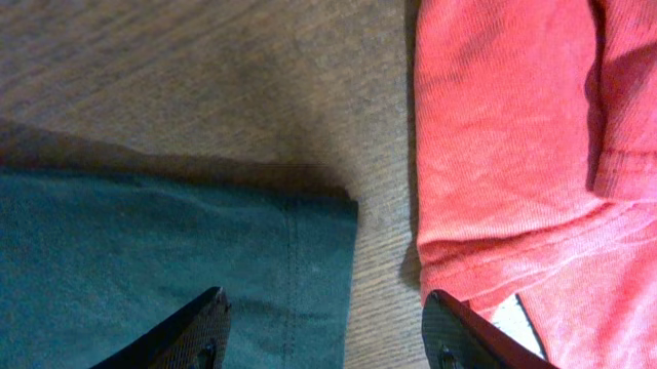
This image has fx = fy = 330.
Is it more than 6.7 inches from the camera to the spot at (326, 309)? (Y/N) -> N
Is it more than 3 inches from the camera to the spot at (508, 273)? (Y/N) -> Y
Is it more than 2.2 inches from the camera to the spot at (611, 41)? (Y/N) -> Y
Is it more than 2 inches from the camera to the spot at (479, 64)? (Y/N) -> Y
Is it more than 10 inches from the camera to the spot at (38, 150)? (Y/N) -> N
Is it more than 10 inches from the camera to the spot at (140, 287)? (Y/N) -> N
